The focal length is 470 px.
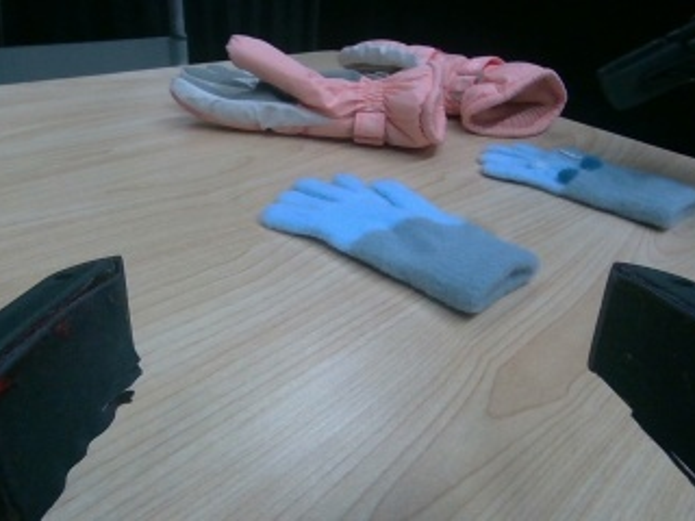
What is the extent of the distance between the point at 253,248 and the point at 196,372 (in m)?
0.081

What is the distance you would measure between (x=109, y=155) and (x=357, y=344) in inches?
8.79

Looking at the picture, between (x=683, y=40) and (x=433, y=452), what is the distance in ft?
0.949

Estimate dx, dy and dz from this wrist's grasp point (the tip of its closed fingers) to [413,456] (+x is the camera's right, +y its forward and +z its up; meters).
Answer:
(0.018, 0.032, -0.053)

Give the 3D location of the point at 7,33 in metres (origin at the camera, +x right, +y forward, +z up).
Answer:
(-1.079, 1.419, 0.722)

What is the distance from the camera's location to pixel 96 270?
77 millimetres

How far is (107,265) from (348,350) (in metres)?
0.114

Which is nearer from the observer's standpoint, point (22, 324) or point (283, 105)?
point (22, 324)

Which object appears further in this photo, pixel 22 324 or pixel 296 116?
pixel 296 116

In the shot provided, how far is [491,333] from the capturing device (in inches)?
7.80

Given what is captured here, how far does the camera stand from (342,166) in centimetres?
32.3

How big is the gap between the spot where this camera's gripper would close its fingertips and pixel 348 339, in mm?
75

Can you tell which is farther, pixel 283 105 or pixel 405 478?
pixel 283 105

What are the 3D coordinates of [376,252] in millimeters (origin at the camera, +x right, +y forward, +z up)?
(13, 220, 4)

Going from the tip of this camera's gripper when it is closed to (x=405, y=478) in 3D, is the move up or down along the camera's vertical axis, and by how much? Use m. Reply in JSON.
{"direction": "down", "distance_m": 0.057}

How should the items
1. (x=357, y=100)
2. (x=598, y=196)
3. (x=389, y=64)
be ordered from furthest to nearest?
(x=389, y=64), (x=357, y=100), (x=598, y=196)

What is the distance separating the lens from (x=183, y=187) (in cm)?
27.4

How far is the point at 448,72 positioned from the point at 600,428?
0.336 m

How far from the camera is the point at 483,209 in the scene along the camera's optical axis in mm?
291

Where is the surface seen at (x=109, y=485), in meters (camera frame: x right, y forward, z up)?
(-0.066, 0.126, -0.062)

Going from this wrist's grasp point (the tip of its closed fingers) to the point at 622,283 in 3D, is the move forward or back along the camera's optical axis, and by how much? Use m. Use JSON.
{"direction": "back", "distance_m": 0.030}

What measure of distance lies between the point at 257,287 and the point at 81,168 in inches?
6.39

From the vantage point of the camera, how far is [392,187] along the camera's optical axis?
0.279 m

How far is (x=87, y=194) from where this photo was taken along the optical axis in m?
0.255

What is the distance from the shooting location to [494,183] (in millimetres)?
326

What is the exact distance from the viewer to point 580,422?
16.5 centimetres

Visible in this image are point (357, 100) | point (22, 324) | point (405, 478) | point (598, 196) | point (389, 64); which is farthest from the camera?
point (389, 64)
